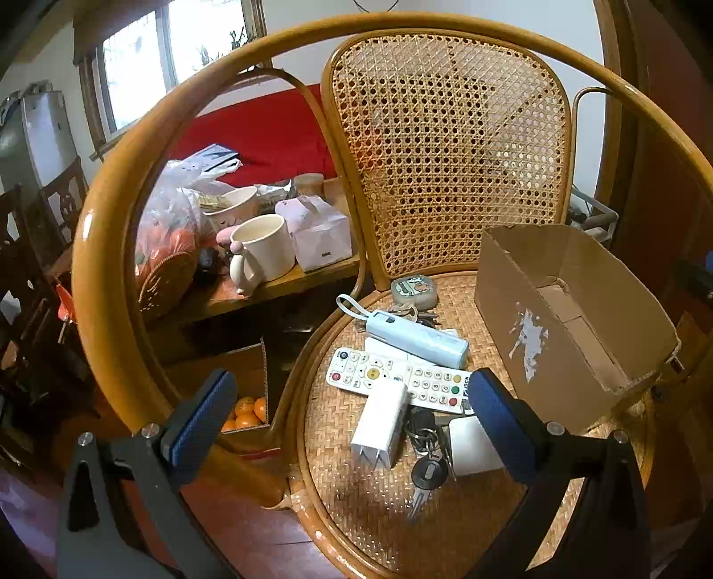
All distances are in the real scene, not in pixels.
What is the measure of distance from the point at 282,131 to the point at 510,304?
5.307 feet

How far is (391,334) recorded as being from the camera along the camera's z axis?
285 millimetres

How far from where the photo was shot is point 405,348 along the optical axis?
0.280m

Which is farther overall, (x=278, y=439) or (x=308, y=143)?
(x=308, y=143)

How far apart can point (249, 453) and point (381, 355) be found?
15.5 cm

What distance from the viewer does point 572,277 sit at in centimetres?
30.9

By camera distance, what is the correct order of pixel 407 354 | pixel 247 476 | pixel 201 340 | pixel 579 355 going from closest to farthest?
1. pixel 579 355
2. pixel 247 476
3. pixel 407 354
4. pixel 201 340

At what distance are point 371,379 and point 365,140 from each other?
28.5 centimetres

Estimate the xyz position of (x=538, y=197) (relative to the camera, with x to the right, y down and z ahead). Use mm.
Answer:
(279, -142, 329)

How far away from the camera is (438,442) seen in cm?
20.2

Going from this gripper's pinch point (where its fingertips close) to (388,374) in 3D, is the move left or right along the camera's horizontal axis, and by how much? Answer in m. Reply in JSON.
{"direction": "right", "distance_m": 0.034}

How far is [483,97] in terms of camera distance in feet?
0.921

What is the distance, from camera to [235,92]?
4.730 feet

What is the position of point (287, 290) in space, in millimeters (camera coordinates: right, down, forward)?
(-111, -1, 457)

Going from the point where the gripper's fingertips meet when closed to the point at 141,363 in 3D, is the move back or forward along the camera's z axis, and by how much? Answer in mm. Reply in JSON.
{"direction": "back", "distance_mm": 23}

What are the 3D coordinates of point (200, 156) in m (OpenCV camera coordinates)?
(-0.873, -0.768, 1.258)

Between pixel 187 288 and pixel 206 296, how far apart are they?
0.040 m

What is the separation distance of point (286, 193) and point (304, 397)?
1.866 feet

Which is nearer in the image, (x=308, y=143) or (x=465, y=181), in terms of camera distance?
(x=465, y=181)

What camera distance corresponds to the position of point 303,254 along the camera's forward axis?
1.410 ft

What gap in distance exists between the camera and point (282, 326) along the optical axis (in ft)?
1.990

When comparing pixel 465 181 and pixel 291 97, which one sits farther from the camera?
pixel 291 97

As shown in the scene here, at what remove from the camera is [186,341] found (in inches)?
19.22

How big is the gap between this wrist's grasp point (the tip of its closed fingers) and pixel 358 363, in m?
0.139

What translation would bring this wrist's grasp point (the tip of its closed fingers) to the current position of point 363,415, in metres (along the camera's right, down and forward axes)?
(0.008, 0.060, 0.065)

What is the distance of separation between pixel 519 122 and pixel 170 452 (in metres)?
0.472

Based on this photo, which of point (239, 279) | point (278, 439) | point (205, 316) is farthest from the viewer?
point (205, 316)
